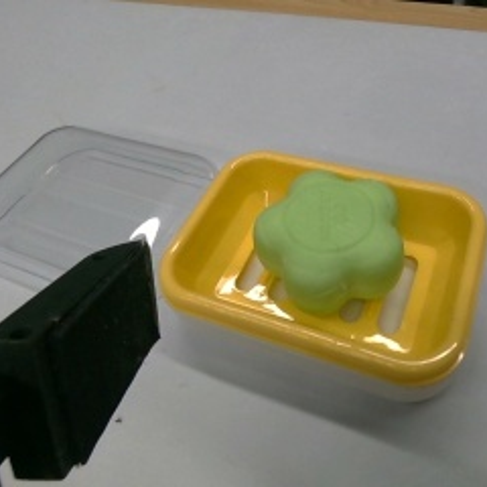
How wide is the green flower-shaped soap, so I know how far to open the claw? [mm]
Somewhere near 64 mm.
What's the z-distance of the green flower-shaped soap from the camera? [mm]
It's about 175 mm away.
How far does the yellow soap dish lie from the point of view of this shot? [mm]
The camera is 171 mm from the yellow soap dish.
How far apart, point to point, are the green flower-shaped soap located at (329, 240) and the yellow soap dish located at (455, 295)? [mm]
Estimated: 53 mm.
